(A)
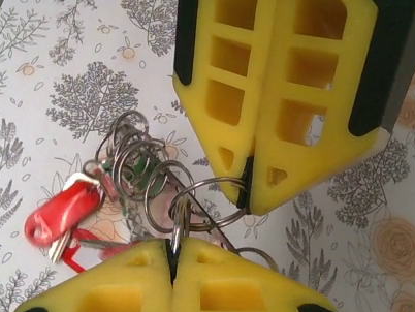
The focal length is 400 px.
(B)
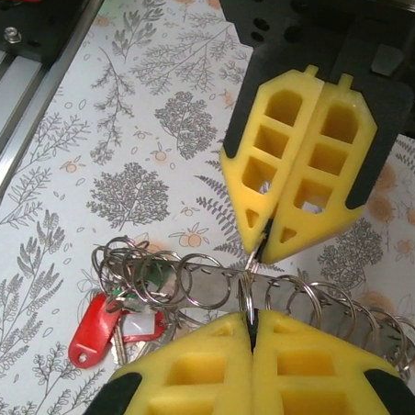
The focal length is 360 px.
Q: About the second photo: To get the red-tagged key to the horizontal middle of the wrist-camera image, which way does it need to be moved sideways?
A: right
